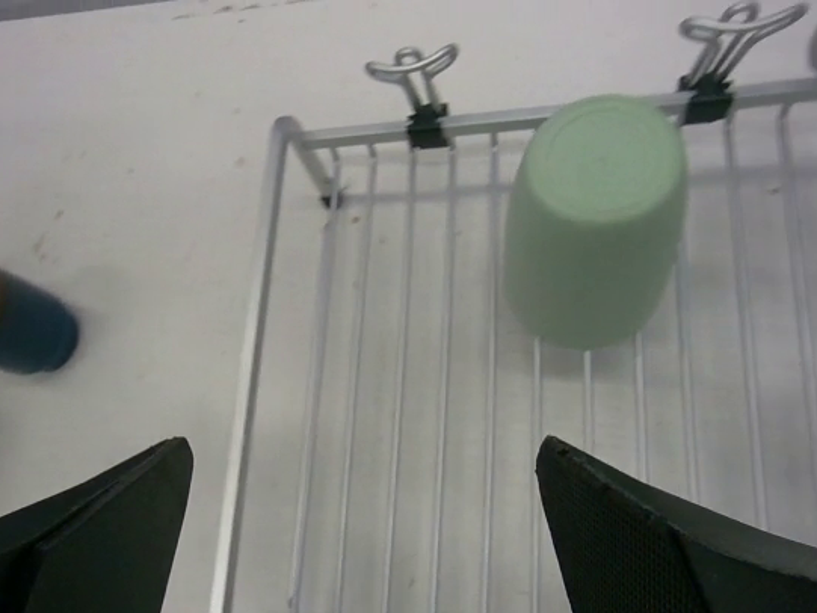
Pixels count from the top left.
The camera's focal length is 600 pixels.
1. If I pad the canvas so the pale green tumbler ends up centred, which side needs no padding, left or right?
left
2. After a quarter turn to the right, which edge would the pale green tumbler be closer to, the top or bottom?
bottom
